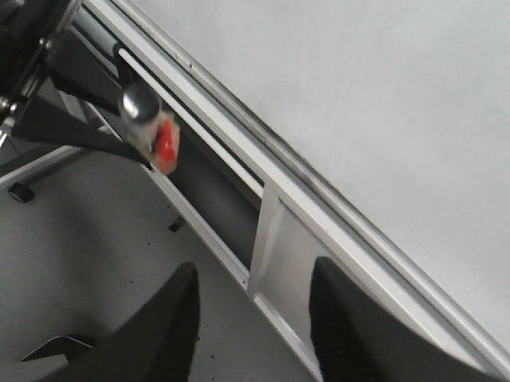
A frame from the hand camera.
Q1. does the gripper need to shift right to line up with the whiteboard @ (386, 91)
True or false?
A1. true

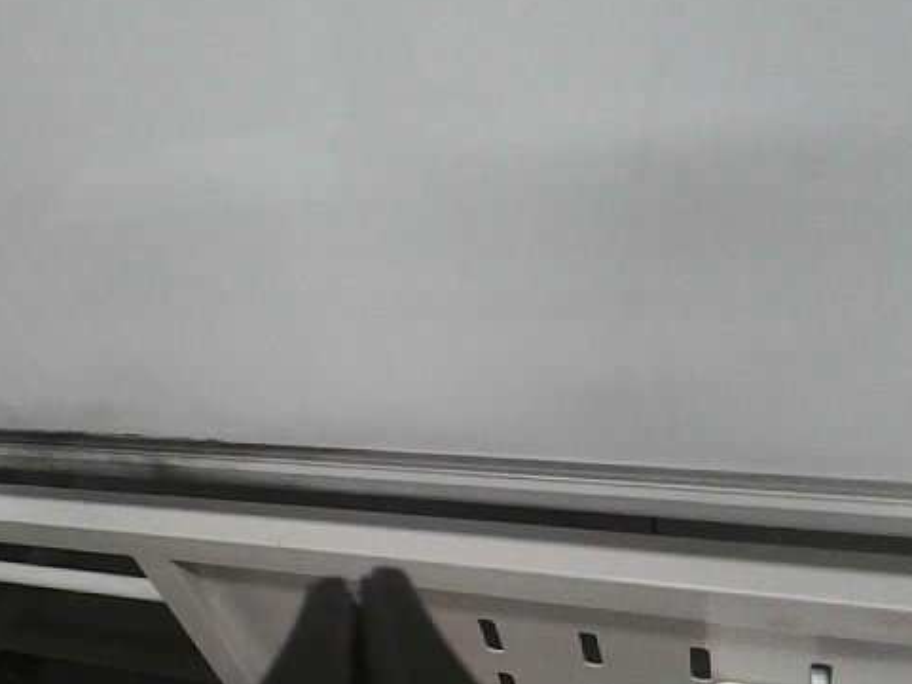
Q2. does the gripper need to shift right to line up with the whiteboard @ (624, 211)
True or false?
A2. true

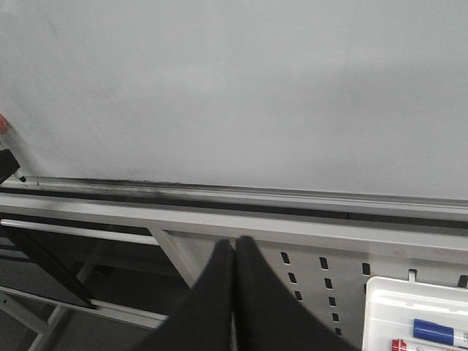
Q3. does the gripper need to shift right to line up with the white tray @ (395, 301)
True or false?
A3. true

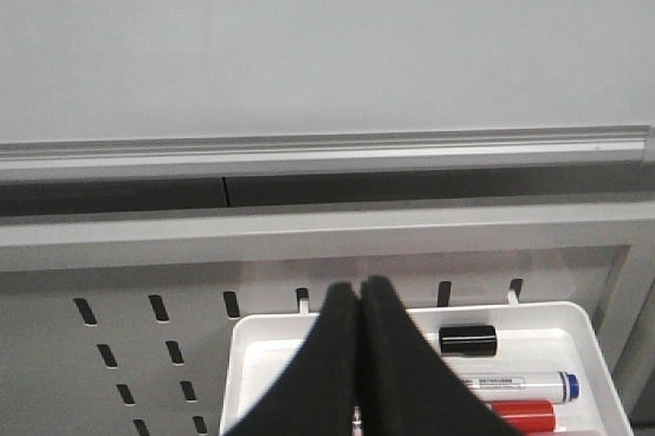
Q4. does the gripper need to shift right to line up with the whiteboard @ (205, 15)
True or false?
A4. false

